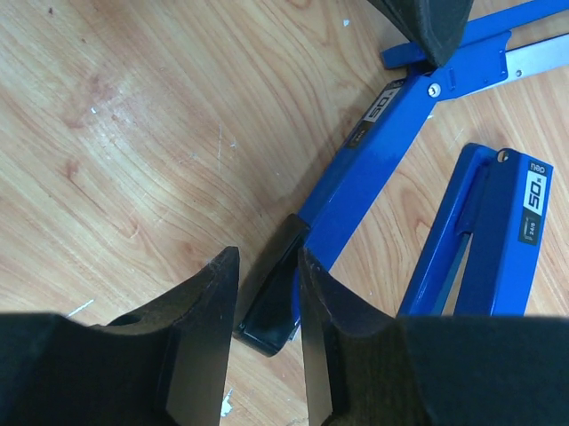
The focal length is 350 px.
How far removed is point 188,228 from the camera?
163mm

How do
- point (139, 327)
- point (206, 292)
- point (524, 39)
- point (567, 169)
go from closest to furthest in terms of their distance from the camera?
point (139, 327) → point (206, 292) → point (524, 39) → point (567, 169)

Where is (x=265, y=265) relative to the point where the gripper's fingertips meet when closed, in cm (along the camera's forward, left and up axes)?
(1.1, 0.1, -0.6)

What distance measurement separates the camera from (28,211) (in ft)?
0.47

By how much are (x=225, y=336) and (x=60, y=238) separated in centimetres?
9.0

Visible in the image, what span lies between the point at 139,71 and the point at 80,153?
4.3 centimetres

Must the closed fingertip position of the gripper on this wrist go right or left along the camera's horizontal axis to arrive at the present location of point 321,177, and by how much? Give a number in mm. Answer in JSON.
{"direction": "right", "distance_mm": 26}

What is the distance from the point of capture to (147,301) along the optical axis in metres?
0.17

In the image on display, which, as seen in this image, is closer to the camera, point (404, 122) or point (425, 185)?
point (404, 122)

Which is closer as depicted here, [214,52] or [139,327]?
[139,327]

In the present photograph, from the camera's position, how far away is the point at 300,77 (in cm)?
16.2

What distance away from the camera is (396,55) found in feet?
0.53

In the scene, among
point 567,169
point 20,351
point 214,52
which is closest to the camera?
point 20,351

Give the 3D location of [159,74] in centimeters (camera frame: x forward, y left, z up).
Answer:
(14.6, 5.2, 5.8)

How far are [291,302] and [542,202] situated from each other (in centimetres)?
13.1

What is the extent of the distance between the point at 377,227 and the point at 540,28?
141 mm

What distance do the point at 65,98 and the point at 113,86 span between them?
19 millimetres

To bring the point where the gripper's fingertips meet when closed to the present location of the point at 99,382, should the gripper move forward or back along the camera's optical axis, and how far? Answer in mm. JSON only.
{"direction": "back", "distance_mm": 106}

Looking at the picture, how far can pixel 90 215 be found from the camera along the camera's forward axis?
0.495 ft

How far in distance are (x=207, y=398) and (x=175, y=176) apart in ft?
0.32

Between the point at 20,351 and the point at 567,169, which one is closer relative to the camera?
the point at 20,351

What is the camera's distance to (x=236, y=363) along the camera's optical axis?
0.18 meters

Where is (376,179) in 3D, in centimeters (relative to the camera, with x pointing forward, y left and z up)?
(15.7, -4.3, 1.4)

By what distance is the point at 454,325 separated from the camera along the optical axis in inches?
1.31

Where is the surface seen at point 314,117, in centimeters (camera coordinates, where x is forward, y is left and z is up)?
(16.7, -1.6, 4.5)

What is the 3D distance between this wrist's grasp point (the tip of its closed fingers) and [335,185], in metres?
0.04

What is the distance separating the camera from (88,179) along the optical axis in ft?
0.48
